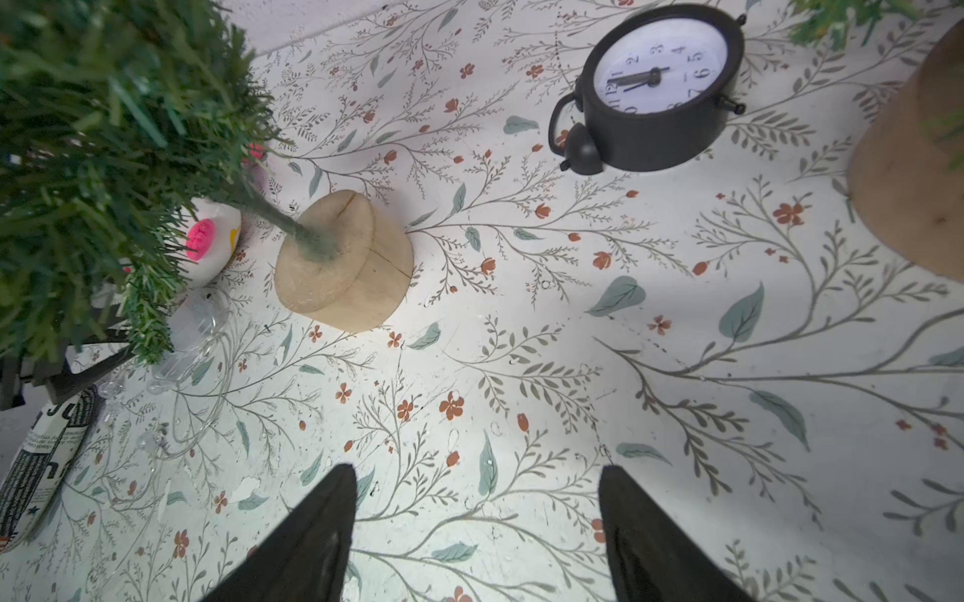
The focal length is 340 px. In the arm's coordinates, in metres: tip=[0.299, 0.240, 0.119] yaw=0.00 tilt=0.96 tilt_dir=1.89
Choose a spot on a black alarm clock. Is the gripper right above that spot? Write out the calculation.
Black alarm clock: at (657, 78)
Spot straight below the gripper: (559, 475)
Offset right in the picture: about 0.086 m
Offset up in the picture: about 0.205 m
Picture right, in the arm's axes = (cos(yaw), sin(yaw)) = (cos(0.00), sin(0.00)) = (1.000, 0.000)
Picture up, in the arm's axes = (-sin(yaw), cos(yaw)) = (0.000, 1.000)
Move = offset right * picture right + offset up * picture up = 0.086 * (1.000, 0.000) + 0.205 * (0.000, 1.000) = (0.086, 0.205) m
Target = tip + move = (0.299, 0.240) + (0.086, 0.205) = (0.385, 0.445) m
Length of the move = sqrt(0.086^2 + 0.205^2) = 0.222 m
Lined up (within 0.02 m)? 0.222 >= 0.02, so no
